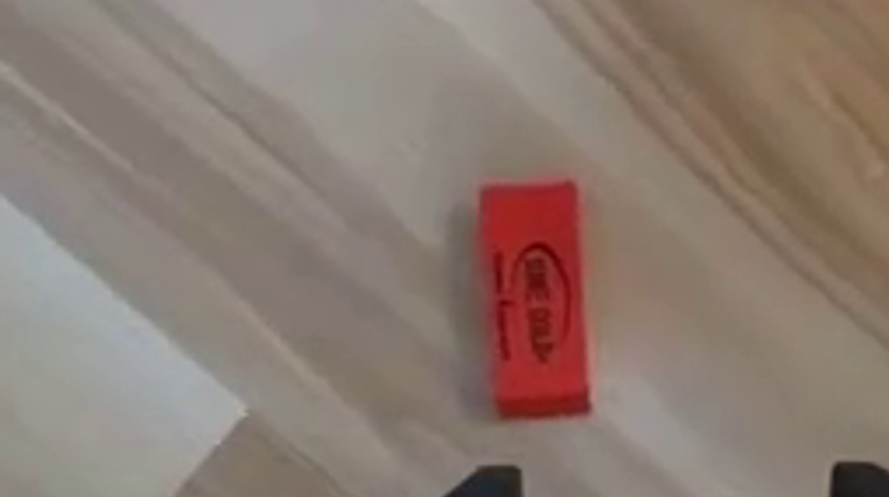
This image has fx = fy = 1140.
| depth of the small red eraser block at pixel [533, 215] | 23.0cm |
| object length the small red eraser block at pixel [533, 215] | 4.7cm |
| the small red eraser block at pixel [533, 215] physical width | 1.9cm |
